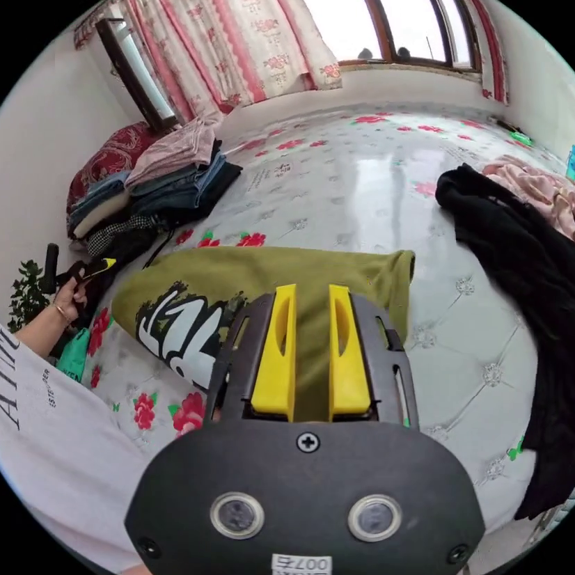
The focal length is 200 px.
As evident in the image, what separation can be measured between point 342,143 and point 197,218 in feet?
3.019

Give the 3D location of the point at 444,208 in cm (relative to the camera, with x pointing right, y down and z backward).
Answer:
(47.5, -24.6, -44.8)

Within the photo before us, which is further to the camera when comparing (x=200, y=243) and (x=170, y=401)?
(x=200, y=243)

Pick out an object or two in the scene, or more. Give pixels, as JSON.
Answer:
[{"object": "window", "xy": [376, 6]}]

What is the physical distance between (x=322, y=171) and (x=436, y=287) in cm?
69.5

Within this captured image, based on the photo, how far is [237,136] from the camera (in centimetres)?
189.8

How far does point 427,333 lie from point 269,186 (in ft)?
2.748

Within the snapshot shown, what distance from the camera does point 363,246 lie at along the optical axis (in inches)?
18.26

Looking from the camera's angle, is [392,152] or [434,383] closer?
[434,383]

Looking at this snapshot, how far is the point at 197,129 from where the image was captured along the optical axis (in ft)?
2.214

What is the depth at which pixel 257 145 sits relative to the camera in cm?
143.3

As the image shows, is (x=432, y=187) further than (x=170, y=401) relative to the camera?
Yes

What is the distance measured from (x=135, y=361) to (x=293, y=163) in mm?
1134

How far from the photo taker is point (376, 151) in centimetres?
77.8

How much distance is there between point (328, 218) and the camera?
0.569 m

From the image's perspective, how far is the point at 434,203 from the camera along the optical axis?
0.473m

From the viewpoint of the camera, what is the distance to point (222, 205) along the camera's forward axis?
0.891 meters

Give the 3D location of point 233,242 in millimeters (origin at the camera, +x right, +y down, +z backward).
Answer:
(-189, -156, -659)
